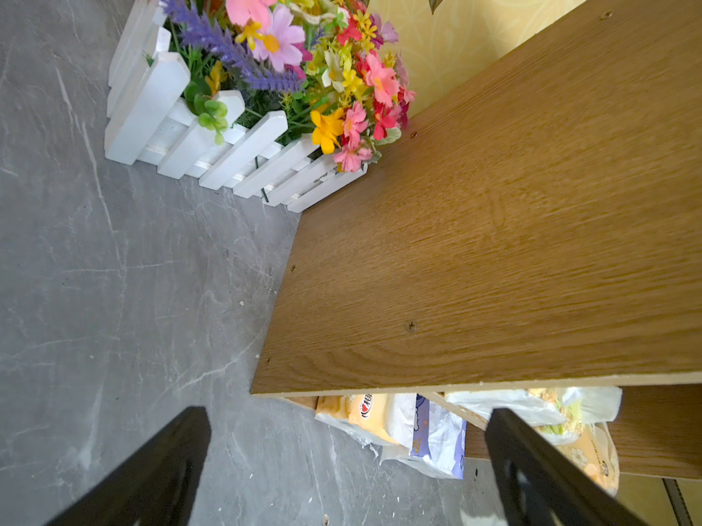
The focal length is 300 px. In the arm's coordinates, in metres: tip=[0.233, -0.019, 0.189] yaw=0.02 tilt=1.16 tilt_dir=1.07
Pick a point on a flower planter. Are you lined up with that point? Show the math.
Flower planter: at (153, 131)
Going straight down, the gripper lands at: (144, 417)
Offset right in the image ≈ -0.056 m, ignoring height (the point only appears right of the landing spot because of the viewpoint)
Offset up in the image ≈ 0.172 m
Image right, in the arm's axes = (cos(yaw), sin(yaw)) = (cos(0.02), sin(0.02)) = (1.000, 0.020)
Image up, in the arm's axes = (-sin(yaw), cos(yaw)) = (-0.020, 1.000)
Move = offset right × image right + offset up × image up = -0.056 × (1.000, 0.020) + 0.172 × (-0.020, 1.000) = (-0.059, 0.171) m
Target = tip + move = (0.233, -0.019) + (-0.059, 0.171) = (0.174, 0.152) m
Distance to move = √((-0.059)² + 0.171²) = 0.181 m
Lined up (within 0.02 m)? 0.181 ≥ 0.02, so no
